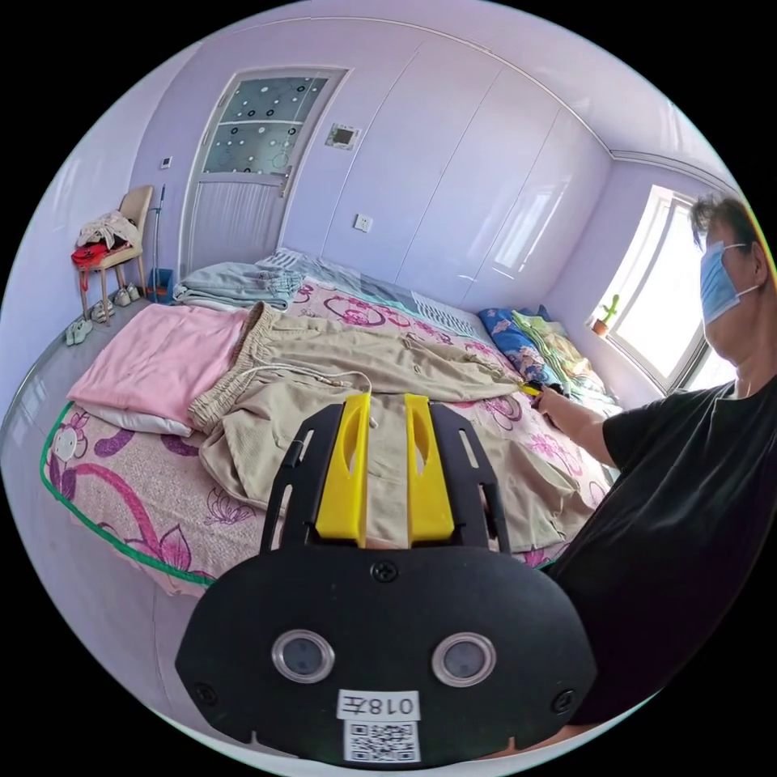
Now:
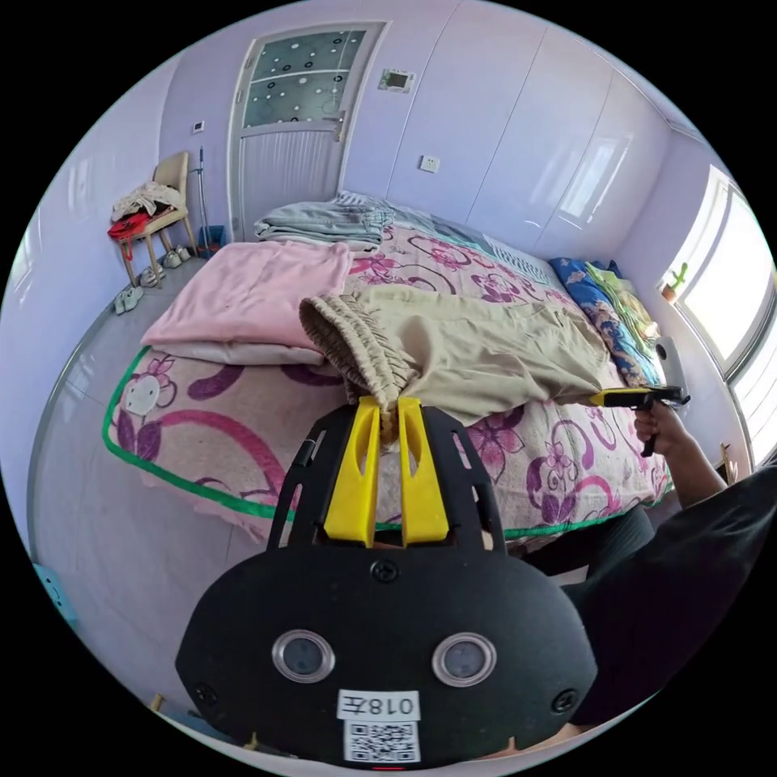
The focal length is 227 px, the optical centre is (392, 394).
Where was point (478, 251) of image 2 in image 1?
[398, 309]
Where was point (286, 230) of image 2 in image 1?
[200, 294]
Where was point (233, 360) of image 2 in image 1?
[126, 425]
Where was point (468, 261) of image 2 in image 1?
[381, 321]
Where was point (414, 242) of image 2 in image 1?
[330, 303]
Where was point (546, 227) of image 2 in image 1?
[476, 279]
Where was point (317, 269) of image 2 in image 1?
[210, 339]
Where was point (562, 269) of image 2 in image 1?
[489, 320]
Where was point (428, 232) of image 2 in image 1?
[350, 292]
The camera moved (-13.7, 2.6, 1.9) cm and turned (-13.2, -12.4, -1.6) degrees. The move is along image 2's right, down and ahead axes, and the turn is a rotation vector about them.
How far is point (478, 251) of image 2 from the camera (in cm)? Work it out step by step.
Match in image 1: (398, 309)
Lens distortion: too large to triangulate
Estimated depth ≈ 86.3 cm
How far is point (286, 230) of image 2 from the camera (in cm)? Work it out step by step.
Match in image 1: (200, 294)
Lens distortion: too large to triangulate
Estimated depth ≈ 44.0 cm
